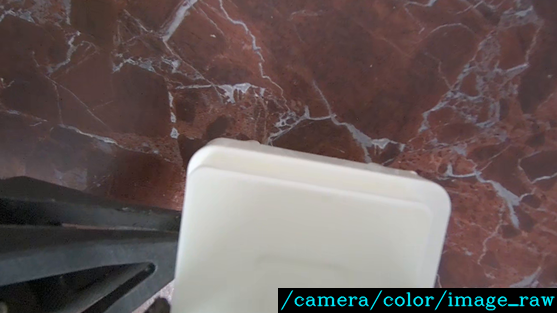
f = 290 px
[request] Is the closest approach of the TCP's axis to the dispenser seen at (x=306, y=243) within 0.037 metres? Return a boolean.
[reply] true
